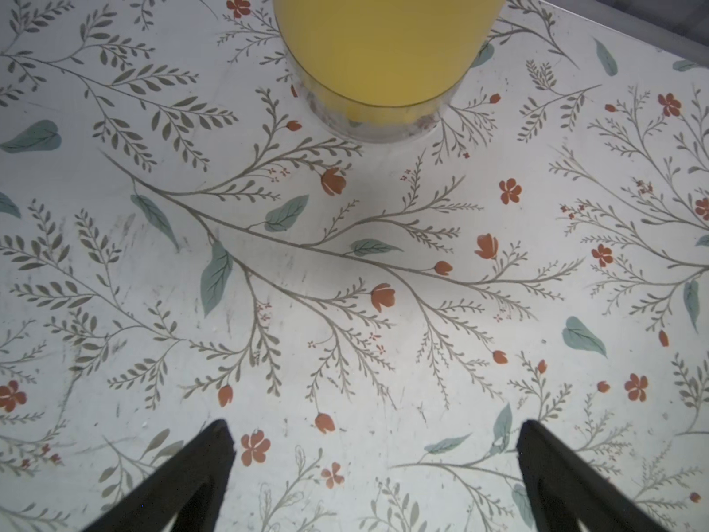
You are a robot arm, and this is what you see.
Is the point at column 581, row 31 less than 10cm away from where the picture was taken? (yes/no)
no
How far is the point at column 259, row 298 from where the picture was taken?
The depth at the point at column 259, row 298 is 17.7cm.
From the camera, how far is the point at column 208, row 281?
In this image, the depth of the point at column 208, row 281 is roughly 17.8cm.
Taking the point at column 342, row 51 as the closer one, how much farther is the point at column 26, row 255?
The additional distance from the camera to the point at column 26, row 255, beyond the point at column 342, row 51, is 5.8cm.
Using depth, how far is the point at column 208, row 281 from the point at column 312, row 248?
The actual distance between the point at column 208, row 281 and the point at column 312, row 248 is close to 6.1cm.
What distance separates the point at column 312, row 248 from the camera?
The camera sees the point at column 312, row 248 at a depth of 18.2cm.
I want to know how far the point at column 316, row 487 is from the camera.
The camera is separated from the point at column 316, row 487 by 16.5cm.
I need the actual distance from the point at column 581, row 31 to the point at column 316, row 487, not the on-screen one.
Measured in 3D, the distance from the point at column 581, row 31 to the point at column 316, row 487 is 33.7cm.
